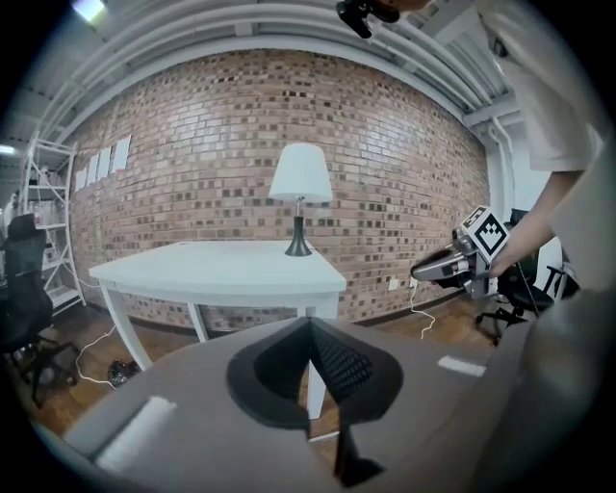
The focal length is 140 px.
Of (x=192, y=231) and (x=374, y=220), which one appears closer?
(x=192, y=231)

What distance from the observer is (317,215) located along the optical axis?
89.1 cm

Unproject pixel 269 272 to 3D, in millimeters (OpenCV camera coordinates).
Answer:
(-90, 63, 326)

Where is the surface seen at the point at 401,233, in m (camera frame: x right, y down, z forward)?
(0.741, -0.096, 1.032)

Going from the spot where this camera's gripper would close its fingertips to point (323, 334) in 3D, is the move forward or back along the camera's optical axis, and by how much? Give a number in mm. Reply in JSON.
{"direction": "back", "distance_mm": 24}

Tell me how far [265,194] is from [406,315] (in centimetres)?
162.6

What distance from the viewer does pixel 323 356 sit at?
85mm

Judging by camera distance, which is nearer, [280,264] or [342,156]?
[280,264]

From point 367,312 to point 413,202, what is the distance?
0.983 metres

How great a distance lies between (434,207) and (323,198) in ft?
4.226

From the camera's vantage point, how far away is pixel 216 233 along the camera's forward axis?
800mm

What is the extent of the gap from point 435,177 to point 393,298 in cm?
118.6

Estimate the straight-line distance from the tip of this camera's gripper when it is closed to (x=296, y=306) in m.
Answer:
0.223

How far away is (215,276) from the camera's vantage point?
0.953 ft

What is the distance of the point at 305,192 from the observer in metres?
0.381

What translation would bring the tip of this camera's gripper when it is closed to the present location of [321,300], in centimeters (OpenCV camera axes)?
(2.3, 7.3, 20.7)

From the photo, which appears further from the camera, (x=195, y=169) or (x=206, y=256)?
(x=195, y=169)

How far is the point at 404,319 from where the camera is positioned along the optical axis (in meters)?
1.170

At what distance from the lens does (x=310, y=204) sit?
2.866 feet

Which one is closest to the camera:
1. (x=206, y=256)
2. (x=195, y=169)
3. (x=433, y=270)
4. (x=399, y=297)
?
(x=433, y=270)

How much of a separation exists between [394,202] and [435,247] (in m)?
0.700

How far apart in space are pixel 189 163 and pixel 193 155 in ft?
0.189

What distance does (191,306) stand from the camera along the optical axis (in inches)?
30.13

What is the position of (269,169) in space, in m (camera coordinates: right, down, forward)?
(-0.228, -0.453, 0.796)

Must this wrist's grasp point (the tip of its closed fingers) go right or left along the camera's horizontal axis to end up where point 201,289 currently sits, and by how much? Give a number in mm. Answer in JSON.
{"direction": "left", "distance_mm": 239}

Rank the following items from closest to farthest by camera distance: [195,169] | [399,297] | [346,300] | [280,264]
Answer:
[280,264], [195,169], [346,300], [399,297]

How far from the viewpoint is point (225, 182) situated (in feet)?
2.500
